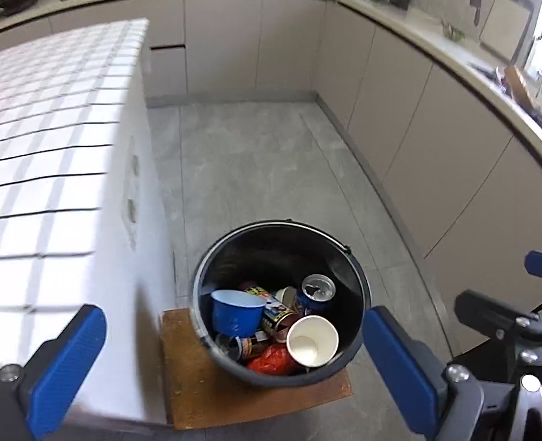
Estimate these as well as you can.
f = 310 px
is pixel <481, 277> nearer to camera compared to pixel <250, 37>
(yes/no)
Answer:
Yes
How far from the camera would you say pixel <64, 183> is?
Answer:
Approximately 20.0 centimetres
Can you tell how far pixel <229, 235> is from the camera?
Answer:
Approximately 43.1 centimetres
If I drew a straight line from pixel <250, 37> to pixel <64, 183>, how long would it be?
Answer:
Approximately 174.0 centimetres
